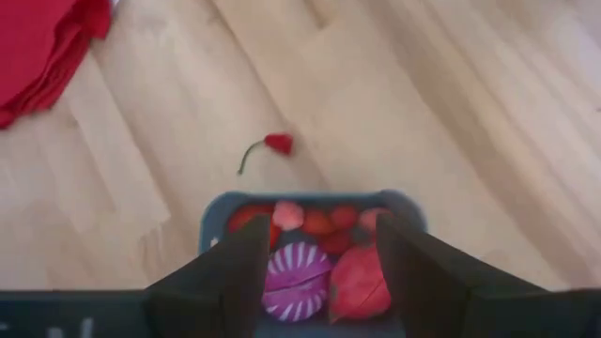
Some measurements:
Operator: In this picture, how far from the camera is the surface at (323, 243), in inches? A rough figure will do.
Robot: 10 in
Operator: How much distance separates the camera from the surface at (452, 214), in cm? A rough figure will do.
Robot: 25 cm
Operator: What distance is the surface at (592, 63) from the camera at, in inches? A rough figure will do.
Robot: 10 in
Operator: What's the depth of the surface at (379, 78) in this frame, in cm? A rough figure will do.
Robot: 27 cm
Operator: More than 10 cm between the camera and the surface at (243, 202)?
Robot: yes
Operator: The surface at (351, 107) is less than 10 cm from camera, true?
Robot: no
